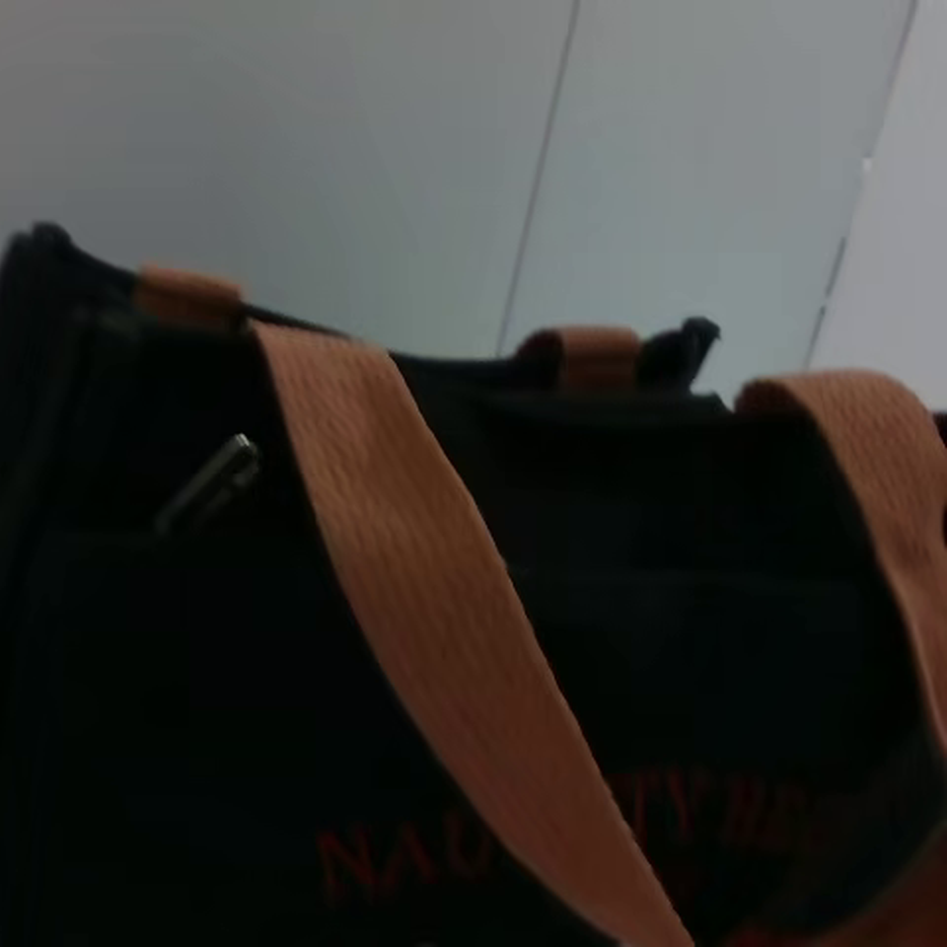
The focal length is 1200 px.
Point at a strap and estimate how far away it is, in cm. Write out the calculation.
Position in the image: (415, 573)
Opposite edges: (386, 678), (521, 611)
Size in the image = sqrt((521 - 386)**2 + (678 - 611)**2) = 151 px
Physical size ~ 2.6 cm
Depth = focal length * physical size / size in the image = 1200 * 2.6 / 151 = 20.7 cm
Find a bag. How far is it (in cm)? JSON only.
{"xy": [178, 748], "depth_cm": 21.0}
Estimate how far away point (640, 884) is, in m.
0.212
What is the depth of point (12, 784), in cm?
21.0
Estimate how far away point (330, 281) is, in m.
0.551
